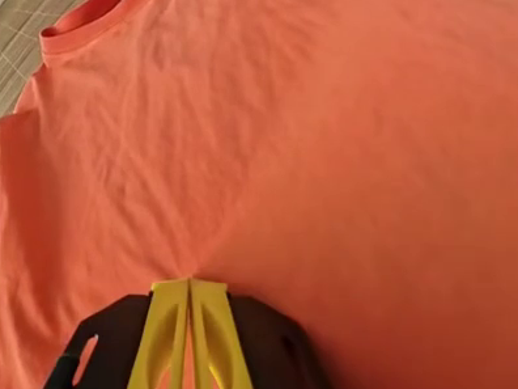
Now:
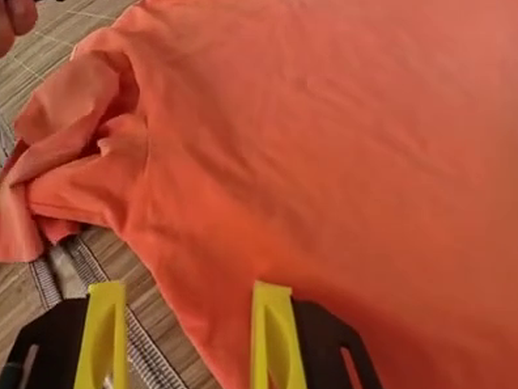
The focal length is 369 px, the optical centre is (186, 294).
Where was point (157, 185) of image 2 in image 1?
out of view
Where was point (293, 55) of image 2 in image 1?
[133, 131]
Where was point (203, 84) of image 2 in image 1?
[49, 195]
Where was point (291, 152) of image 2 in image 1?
[91, 301]
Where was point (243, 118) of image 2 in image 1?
[68, 247]
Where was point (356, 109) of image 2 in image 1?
[168, 221]
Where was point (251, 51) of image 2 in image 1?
[100, 132]
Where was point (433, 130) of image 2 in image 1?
[256, 248]
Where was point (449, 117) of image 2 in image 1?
[291, 214]
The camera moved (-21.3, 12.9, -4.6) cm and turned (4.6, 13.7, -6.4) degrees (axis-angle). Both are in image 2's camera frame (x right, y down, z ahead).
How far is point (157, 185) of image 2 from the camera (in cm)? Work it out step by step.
In image 1: out of view, so can't triangulate
Depth by eye: about 29.1 cm
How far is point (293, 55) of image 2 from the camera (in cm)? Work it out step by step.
In image 1: (133, 131)
Lens distortion: too large to triangulate
Depth by eye: about 33.2 cm
